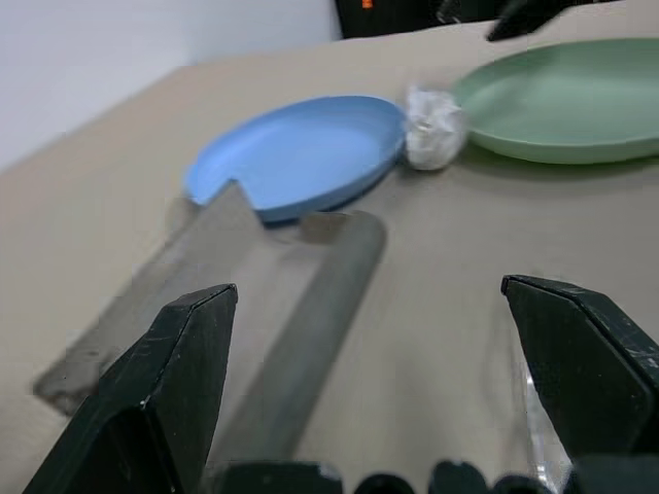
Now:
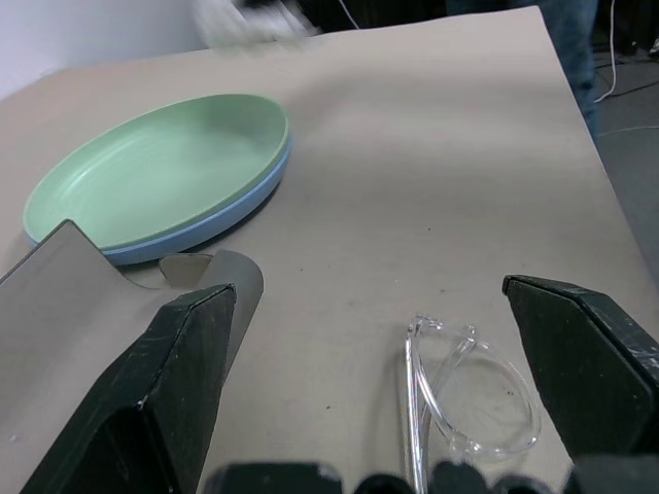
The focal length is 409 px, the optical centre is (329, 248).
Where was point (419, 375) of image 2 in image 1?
hidden
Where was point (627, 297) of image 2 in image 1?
out of view
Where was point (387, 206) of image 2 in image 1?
[496, 189]
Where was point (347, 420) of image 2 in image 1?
[460, 360]
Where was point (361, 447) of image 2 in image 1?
[473, 381]
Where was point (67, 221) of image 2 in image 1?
[232, 181]
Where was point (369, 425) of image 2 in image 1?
[480, 365]
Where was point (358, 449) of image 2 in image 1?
[471, 382]
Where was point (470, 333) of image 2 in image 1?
hidden
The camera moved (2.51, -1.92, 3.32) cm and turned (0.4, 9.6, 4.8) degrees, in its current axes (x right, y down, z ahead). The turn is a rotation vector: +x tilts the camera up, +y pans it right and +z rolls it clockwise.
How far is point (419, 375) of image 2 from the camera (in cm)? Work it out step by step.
Match in image 1: hidden, so can't triangulate
Depth ≈ 16.7 cm
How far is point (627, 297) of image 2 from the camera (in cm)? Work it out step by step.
Match in image 1: out of view, so can't triangulate
Depth ≈ 17.6 cm
